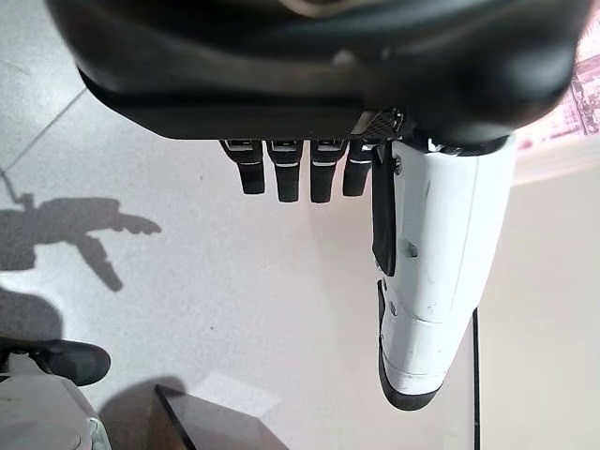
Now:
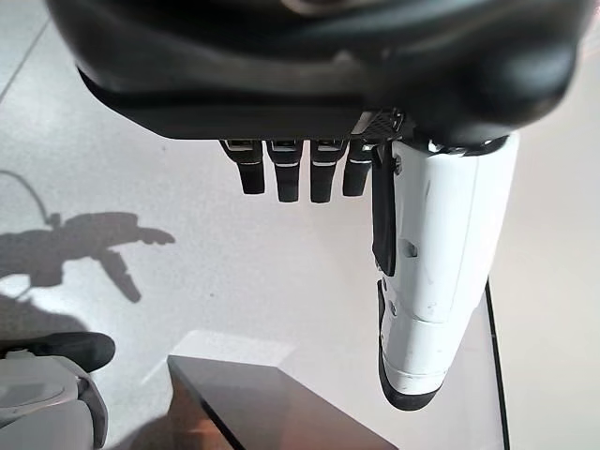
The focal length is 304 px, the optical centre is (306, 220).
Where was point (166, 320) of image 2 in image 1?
[163, 346]
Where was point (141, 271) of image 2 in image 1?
[152, 291]
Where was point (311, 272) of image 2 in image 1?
[311, 322]
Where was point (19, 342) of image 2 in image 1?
[20, 342]
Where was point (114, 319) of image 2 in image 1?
[115, 335]
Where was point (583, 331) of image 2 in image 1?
out of view
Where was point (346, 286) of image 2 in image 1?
[341, 343]
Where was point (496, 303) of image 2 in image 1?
[486, 390]
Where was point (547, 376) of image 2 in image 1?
out of view
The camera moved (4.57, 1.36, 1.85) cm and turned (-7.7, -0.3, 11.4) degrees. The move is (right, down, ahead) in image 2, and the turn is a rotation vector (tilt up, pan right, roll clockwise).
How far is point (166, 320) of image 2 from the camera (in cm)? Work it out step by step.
Same point in image 1: (163, 346)
Lens distortion: small
With the camera's turn undone = (163, 346) rotated by (7.7, 0.3, -11.4) degrees = (194, 324)
Disparity in x = 194 - 166 = 28 px
Pixels from centre = 194 - 306 = -112 px
Depth = (focal length * move right - pixels from centre * move ahead) / disparity = (304 * 4.57 - (-112) * 1.85) / 28 = (1389.28 - (-207.2)) / 28 = 1596.48 / 28 = 57.0 cm
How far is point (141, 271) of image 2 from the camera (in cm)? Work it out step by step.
Same point in image 1: (152, 291)
Lens distortion: small
With the camera's turn undone = (152, 291) rotated by (7.7, 0.3, -11.4) degrees = (171, 277)
Disparity in x = 171 - 141 = 30 px
Pixels from centre = 171 - 306 = -135 px
Depth = (focal length * move right - pixels from centre * move ahead) / disparity = (304 * 4.57 - (-135) * 1.85) / 30 = (1389.28 - (-249.75)) / 30 = 1639.03 / 30 = 54.6 cm
